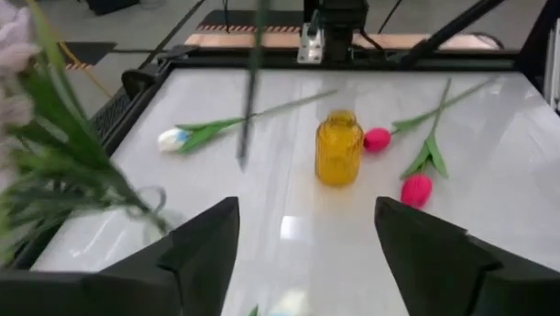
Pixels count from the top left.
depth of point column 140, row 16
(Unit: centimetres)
about 328.4 centimetres
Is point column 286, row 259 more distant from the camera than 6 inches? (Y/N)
Y
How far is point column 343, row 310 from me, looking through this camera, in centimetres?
about 30.1 centimetres
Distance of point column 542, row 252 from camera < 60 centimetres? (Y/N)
Y
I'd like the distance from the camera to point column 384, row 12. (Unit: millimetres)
about 2938 millimetres
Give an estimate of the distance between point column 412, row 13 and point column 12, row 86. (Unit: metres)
about 3.443 metres
